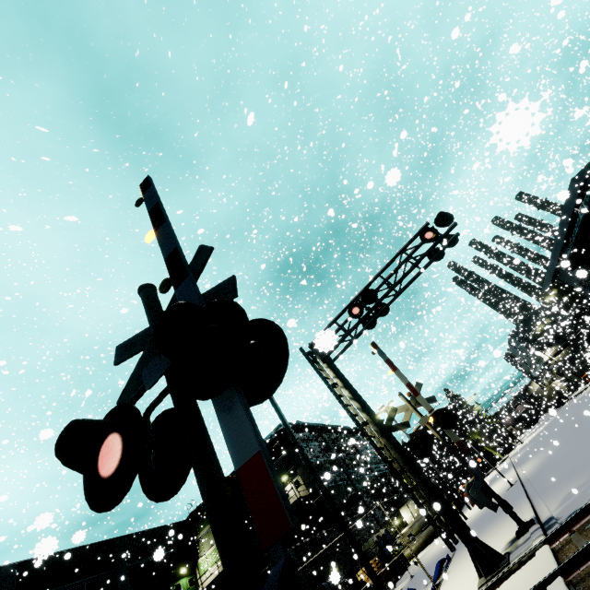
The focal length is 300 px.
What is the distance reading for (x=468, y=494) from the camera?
9578 mm

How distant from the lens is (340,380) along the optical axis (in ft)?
39.3

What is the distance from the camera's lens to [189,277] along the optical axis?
311cm

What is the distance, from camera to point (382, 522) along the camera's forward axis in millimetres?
30484

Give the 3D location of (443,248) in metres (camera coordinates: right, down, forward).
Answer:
(6.21, -1.94, 12.31)

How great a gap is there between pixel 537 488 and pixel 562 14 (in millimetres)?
18328

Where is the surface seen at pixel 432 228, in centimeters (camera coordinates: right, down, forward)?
(546, -265, 1170)

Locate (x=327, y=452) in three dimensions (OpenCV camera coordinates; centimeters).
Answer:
(385, 1850, 3472)

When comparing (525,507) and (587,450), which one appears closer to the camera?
(525,507)

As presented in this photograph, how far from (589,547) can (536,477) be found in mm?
15546

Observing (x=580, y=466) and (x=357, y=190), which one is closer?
(x=357, y=190)

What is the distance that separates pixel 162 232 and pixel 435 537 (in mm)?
35416

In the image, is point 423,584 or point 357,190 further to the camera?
point 423,584

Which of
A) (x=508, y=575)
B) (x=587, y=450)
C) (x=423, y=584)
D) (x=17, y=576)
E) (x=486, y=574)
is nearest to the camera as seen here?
(x=508, y=575)

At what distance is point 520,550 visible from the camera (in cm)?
775

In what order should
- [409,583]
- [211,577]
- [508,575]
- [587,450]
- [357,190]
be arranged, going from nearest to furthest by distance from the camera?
1. [357,190]
2. [508,575]
3. [587,450]
4. [409,583]
5. [211,577]

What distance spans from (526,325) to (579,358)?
10265 millimetres

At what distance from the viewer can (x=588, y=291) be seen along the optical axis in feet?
111

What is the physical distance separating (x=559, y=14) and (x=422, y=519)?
35.8 m

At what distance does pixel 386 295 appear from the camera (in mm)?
12062

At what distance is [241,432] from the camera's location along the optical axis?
2021 mm

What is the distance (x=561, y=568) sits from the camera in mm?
5152

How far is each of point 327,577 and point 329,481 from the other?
9.79 meters
